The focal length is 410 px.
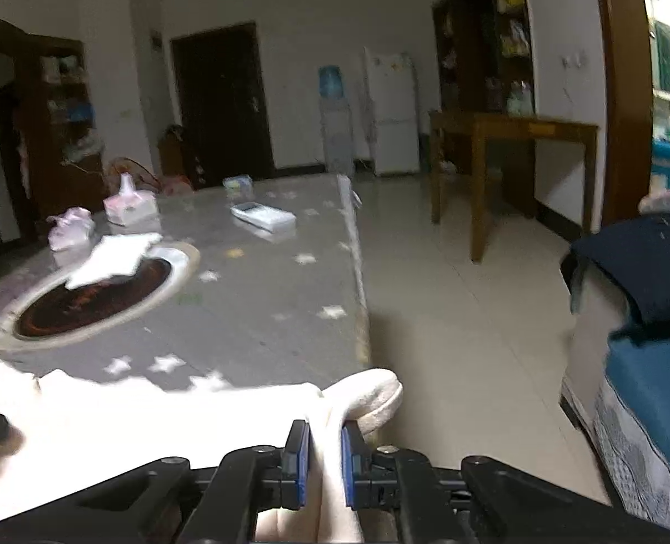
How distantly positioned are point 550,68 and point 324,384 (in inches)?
106.31

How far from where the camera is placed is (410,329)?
5.143 feet

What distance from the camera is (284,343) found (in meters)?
0.310

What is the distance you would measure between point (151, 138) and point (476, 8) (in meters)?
3.389

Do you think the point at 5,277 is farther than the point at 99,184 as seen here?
No

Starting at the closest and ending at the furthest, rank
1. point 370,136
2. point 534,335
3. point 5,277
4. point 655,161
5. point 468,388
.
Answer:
point 5,277 < point 468,388 < point 534,335 < point 655,161 < point 370,136

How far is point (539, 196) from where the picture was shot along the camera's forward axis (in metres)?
2.616

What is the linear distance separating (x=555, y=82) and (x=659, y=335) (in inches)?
79.97

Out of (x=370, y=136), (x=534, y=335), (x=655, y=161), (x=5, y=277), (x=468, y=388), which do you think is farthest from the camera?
(x=370, y=136)

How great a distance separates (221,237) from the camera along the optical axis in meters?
0.600

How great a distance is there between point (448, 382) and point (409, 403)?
16.2 cm

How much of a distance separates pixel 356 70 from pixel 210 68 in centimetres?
165.9

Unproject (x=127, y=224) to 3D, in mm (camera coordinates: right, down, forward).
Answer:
(-427, -110, 779)

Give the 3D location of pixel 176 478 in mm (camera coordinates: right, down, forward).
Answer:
(-32, 41, 72)

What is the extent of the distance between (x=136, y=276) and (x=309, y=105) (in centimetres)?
438.8

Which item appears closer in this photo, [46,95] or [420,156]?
[46,95]

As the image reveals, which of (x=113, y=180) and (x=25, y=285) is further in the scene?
(x=113, y=180)

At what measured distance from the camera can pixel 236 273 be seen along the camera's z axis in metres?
0.452

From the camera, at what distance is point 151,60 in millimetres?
3764

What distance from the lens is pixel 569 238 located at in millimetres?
2275

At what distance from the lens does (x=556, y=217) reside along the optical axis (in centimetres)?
242.0

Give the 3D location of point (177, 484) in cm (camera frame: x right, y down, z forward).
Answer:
(-3.2, 4.2, 7.0)

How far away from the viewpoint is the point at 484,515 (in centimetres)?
6.3
